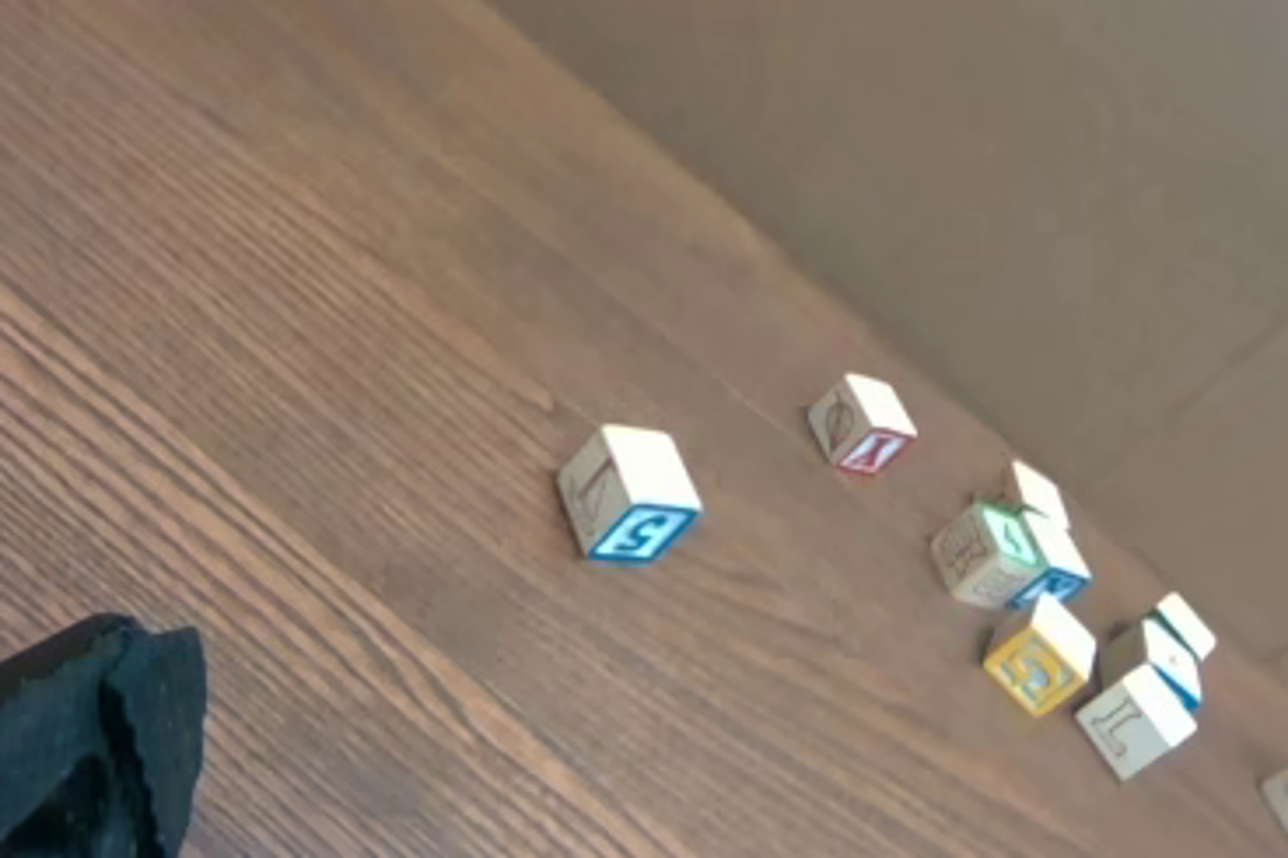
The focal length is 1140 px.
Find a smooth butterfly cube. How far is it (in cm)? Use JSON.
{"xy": [1044, 646], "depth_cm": 44.5}
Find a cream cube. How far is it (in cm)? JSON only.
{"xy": [624, 485], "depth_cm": 34.7}
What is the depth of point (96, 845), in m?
0.08
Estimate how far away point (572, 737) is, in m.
0.30
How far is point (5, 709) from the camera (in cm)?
7.3
